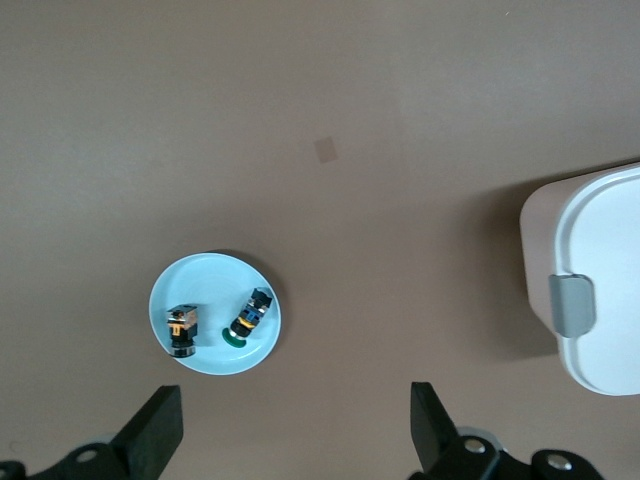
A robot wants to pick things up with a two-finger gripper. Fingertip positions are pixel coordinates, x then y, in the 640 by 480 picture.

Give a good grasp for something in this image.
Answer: [[165, 303], [204, 350]]

